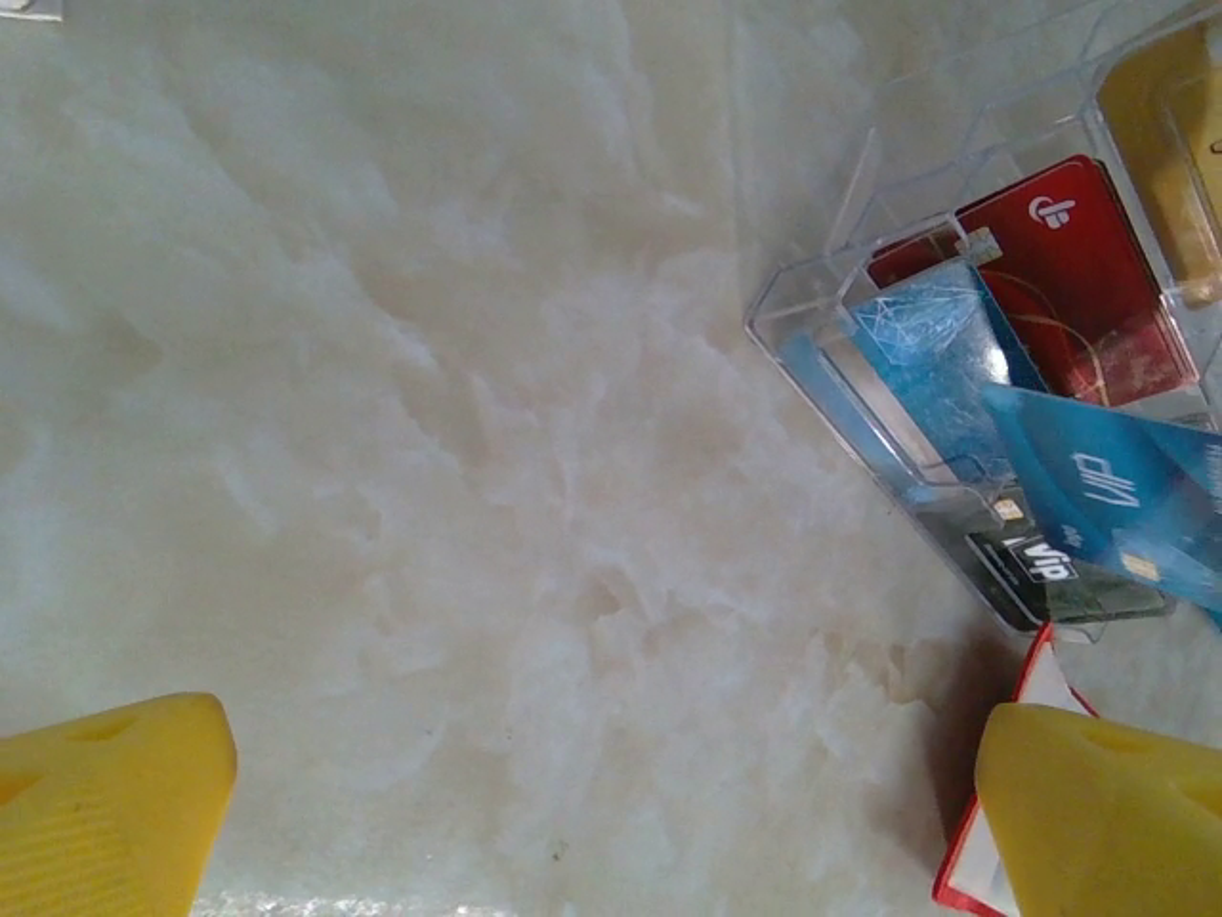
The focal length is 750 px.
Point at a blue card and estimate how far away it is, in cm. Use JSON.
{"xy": [936, 335], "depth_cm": 20.3}
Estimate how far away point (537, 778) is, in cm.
19.0
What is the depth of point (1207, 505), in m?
0.162
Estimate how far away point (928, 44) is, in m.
0.255
